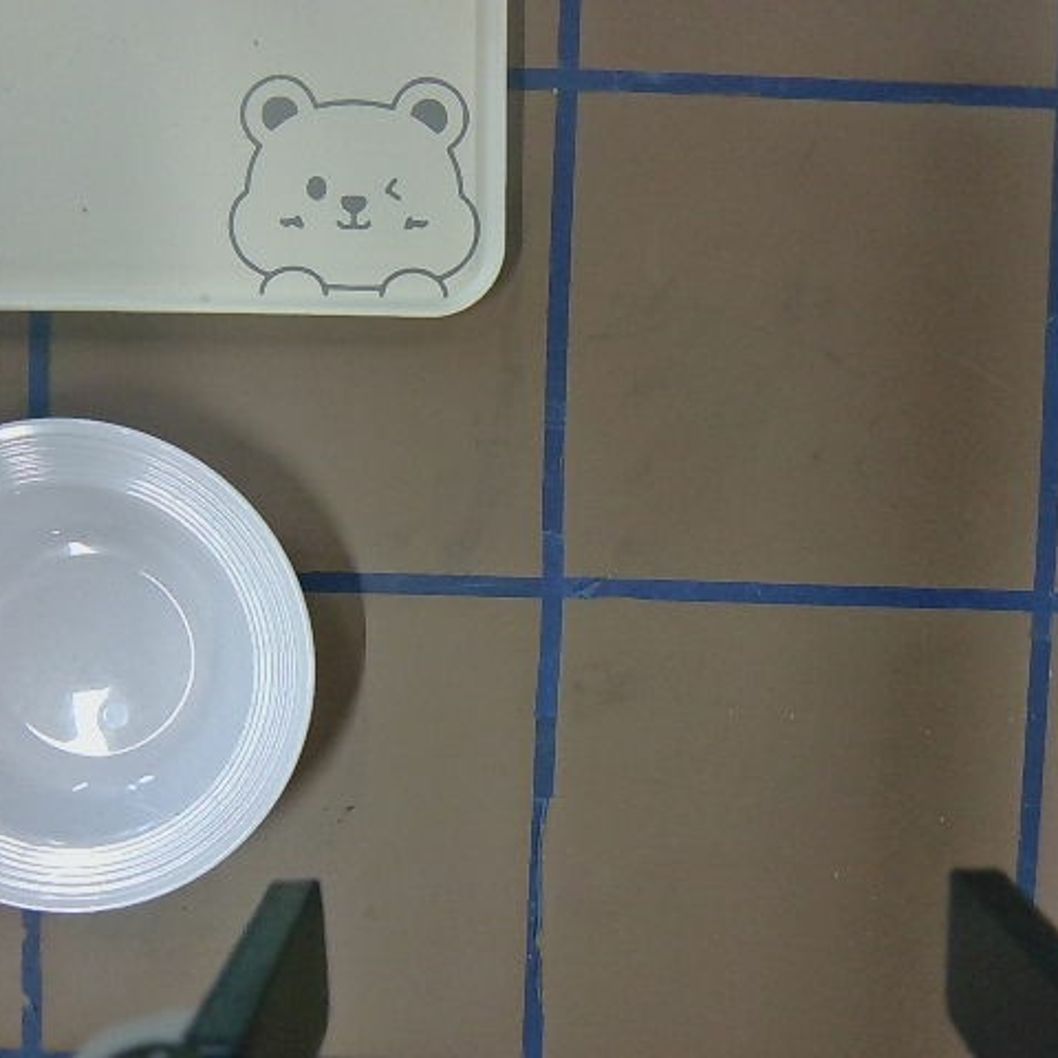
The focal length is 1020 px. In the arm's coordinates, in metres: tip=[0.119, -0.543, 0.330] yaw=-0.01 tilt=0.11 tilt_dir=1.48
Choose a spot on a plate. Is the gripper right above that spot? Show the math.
Plate: pixel (71, 664)
Where the gripper would land: (576, 657)
Gap right in the image: about -0.240 m
Gap up in the image: about 0.001 m
Image right, in the arm's axes = (cos(yaw), sin(yaw)) = (cos(-0.01), sin(-0.01)) = (1.000, -0.010)
Image up, in the arm's axes = (-sin(yaw), cos(yaw)) = (0.010, 1.000)
Move = gap right * image right + gap up * image up = -0.240 * (1.000, -0.010) + 0.001 * (0.010, 1.000) = (-0.240, 0.003) m
Goal = tip + move = (0.119, -0.543) + (-0.240, 0.003) = (-0.121, -0.540) m
Distance to move = sqrt((-0.240)^2 + 0.003^2) = 0.240 m
Lined up (within 0.02 m)? 0.240 >= 0.02, so no
